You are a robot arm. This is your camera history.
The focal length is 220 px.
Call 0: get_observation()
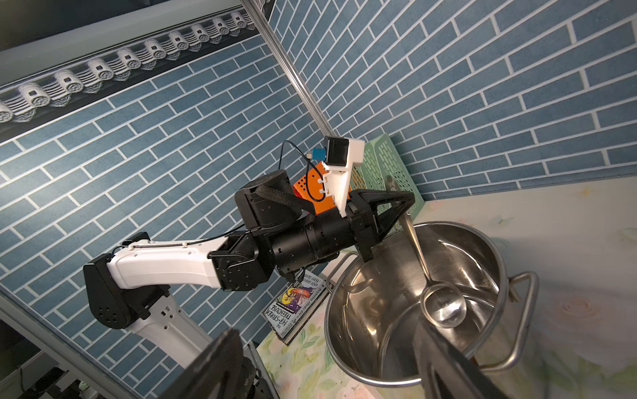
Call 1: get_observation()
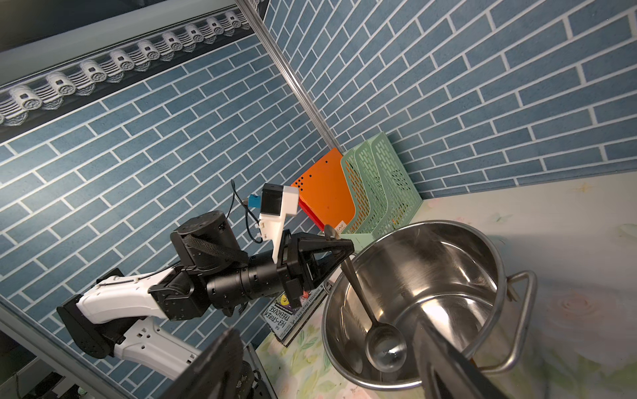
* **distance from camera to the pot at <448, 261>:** 40 centimeters
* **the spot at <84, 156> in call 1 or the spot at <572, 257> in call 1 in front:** the spot at <572, 257> in call 1
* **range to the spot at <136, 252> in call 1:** 65 centimeters
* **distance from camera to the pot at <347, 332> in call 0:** 37 centimeters
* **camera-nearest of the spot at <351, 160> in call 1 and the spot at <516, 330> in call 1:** the spot at <516, 330> in call 1
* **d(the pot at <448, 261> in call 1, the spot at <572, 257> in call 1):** 19 centimeters
